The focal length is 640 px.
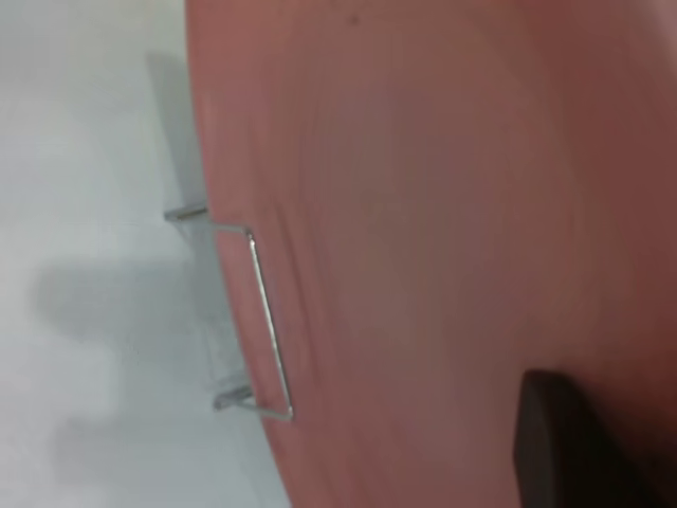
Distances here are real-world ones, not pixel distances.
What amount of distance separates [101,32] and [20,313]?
12.2 cm

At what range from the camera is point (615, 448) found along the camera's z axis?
9.8cm

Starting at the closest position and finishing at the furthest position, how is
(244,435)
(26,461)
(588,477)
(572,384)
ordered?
(588,477)
(572,384)
(26,461)
(244,435)

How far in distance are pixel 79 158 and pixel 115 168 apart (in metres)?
0.015

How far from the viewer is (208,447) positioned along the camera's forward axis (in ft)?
0.935

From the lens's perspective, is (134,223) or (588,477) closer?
(588,477)

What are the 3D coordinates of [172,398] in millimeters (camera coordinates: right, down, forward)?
(-69, 60, 280)

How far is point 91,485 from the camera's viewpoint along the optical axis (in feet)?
0.872

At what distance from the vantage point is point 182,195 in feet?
0.938

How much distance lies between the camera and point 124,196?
0.276 m

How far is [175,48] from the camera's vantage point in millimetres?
288

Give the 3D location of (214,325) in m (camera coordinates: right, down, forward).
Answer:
(-0.053, 0.030, 0.288)

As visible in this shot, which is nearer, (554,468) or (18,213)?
(554,468)

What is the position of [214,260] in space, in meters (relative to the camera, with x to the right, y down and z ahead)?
(-0.053, 0.001, 0.288)

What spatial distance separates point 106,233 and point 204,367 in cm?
7.2

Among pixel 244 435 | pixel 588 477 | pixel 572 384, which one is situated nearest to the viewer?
pixel 588 477

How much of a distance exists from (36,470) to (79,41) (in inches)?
6.94

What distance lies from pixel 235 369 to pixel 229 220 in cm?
6.7

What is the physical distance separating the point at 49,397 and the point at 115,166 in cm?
9.9

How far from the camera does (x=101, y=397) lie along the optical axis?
269 millimetres

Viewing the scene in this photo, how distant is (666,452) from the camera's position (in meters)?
0.109

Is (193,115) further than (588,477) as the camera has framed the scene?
Yes

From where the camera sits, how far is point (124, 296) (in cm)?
27.4
